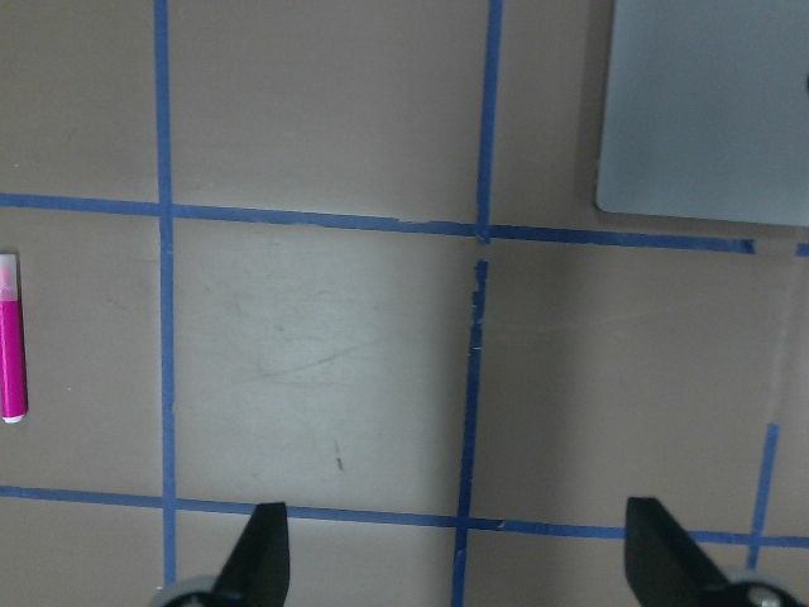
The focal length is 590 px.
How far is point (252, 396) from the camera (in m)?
0.470
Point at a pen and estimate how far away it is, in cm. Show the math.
Position in the image: (10, 337)
Edge pixels: (13, 253), (13, 423)
Apparent size = 423 - 253 = 170 px
Actual size ≈ 13.5 cm
Distance from the camera = focal length * actual size / apparent size = 590 * 13.5 / 170 = 46.9 cm
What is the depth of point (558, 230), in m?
0.444
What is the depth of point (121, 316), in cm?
46.0
